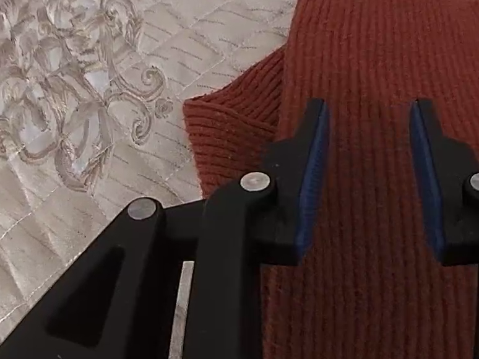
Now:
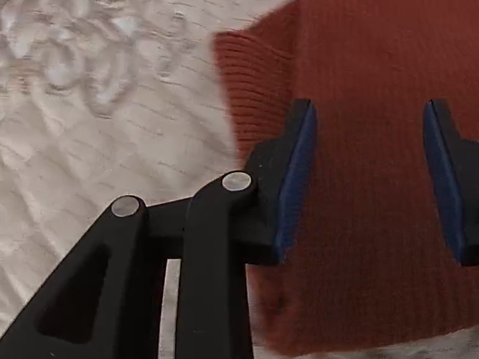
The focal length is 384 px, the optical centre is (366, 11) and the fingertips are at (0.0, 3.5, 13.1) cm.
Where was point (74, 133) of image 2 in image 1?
[50, 206]
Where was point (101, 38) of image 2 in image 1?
[74, 97]
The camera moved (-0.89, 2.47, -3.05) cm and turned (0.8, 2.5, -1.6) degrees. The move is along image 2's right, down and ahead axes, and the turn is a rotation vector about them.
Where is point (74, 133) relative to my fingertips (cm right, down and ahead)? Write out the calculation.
In image 1: (50, 206)
Lens distortion: too large to triangulate
Depth by eye: about 12.4 cm
Right of the camera: about -12.6 cm
Down from the camera: about 5.3 cm
Offset = (right, down, depth) - fingertips = (-12.6, 5.3, 12.4) - (0.0, 3.5, 13.1) = (-12.6, 1.8, -0.7) cm
Would closing now pinch that exact spot? no
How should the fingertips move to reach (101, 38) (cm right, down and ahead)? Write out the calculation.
In image 1: (74, 97)
Lens distortion: too large to triangulate
Depth by eye: about 16.2 cm
Right of the camera: about -13.5 cm
Down from the camera: about 1.4 cm
Offset = (right, down, depth) - fingertips = (-13.5, 1.4, 16.2) - (0.0, 3.5, 13.1) = (-13.5, -2.1, 3.1) cm
Would closing now pinch that exact spot? no
